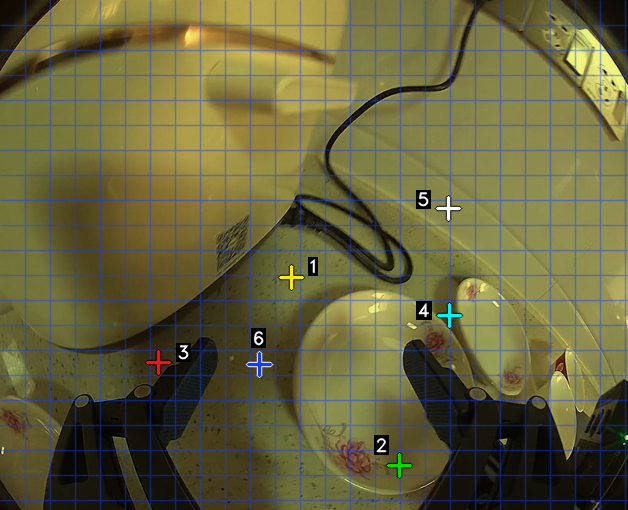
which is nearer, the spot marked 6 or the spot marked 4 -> The spot marked 6, it seems.
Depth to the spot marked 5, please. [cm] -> That's 21.1 cm.
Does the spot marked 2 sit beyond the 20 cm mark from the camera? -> No.
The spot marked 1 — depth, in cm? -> Approximately 19.5 cm.
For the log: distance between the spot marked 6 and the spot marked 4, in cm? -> Estimated: 19.8 cm.
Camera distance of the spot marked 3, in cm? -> About 12.7 cm from the camera.
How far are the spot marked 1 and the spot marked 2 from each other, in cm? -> About 16.7 cm, straight-line.
